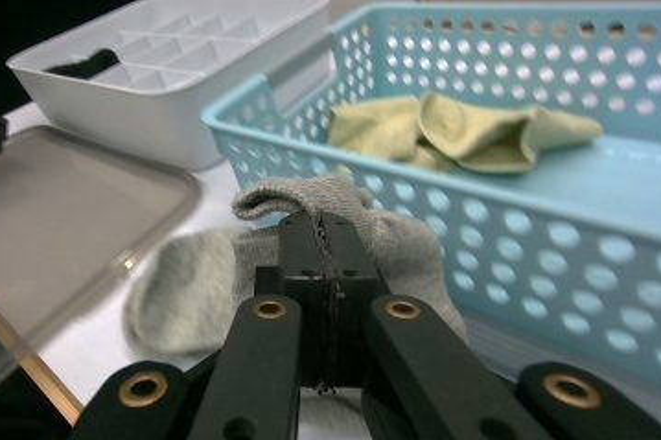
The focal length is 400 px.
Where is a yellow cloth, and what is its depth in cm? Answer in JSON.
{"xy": [429, 131], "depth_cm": 28.5}
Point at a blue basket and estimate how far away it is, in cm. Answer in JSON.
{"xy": [555, 232], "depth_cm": 14.1}
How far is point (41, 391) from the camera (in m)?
0.221
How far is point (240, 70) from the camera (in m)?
0.326
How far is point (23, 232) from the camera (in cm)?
32.8
